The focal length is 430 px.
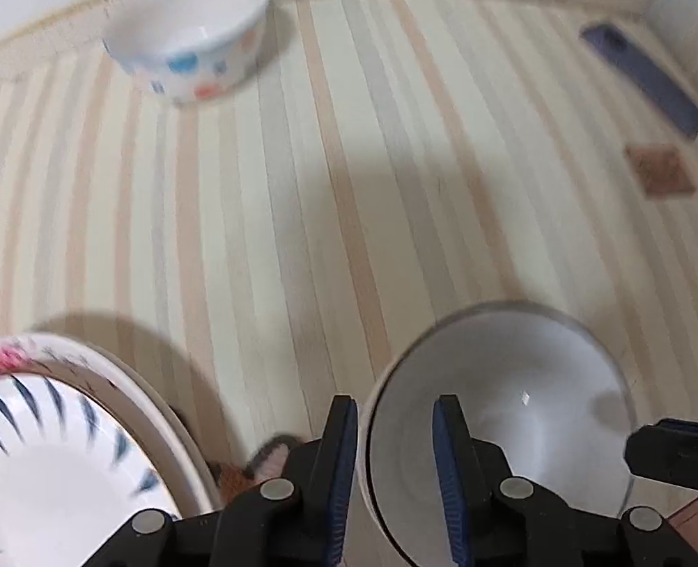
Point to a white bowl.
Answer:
[513,400]

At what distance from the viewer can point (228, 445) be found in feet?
0.668

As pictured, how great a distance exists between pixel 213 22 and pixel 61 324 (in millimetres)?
242

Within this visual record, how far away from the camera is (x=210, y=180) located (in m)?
0.248

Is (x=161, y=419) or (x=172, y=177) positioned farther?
(x=172, y=177)

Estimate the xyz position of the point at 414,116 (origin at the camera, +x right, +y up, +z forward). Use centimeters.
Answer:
(4.2, 11.1, 26.7)

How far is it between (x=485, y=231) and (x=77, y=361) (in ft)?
0.761

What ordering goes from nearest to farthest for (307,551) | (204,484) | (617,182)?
1. (307,551)
2. (204,484)
3. (617,182)

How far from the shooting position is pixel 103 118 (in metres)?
0.264

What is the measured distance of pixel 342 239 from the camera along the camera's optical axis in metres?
0.238

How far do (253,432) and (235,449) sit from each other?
1.3cm

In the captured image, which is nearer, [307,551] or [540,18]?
[307,551]

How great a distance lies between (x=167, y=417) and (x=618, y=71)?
17.12 inches

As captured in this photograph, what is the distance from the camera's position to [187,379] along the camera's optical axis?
213mm

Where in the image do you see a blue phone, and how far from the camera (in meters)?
[646, 75], 0.303 meters

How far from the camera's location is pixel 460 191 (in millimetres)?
250

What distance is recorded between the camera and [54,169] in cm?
25.1

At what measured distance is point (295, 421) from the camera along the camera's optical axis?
0.208 metres

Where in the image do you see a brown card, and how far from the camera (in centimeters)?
(662, 171), 26.8 centimeters

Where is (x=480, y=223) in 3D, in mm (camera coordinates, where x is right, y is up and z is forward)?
(78, 36, 244)

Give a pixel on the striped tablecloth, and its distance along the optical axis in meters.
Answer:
(318, 211), 0.243 meters
